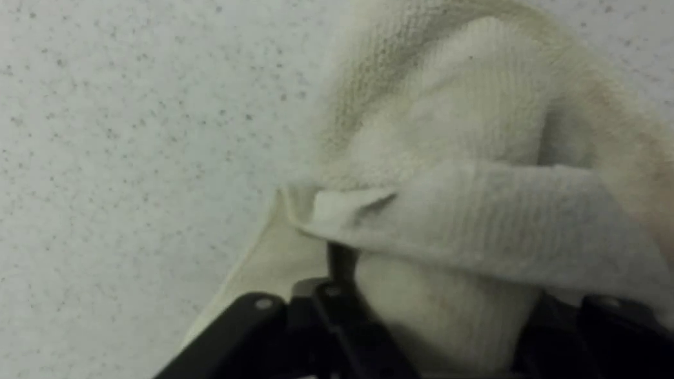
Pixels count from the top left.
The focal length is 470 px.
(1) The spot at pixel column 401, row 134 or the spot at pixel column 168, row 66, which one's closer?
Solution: The spot at pixel column 401, row 134
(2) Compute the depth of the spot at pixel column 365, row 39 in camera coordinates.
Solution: 14.8 centimetres
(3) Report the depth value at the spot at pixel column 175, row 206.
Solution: 18.2 centimetres
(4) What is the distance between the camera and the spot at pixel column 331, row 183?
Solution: 15.7 centimetres
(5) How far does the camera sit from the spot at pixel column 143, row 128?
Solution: 17.6 centimetres
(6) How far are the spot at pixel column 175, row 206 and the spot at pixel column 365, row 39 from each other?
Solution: 9.5 centimetres
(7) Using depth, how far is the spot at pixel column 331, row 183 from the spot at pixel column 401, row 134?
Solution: 2.9 centimetres
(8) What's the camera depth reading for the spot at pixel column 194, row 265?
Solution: 18.7 centimetres
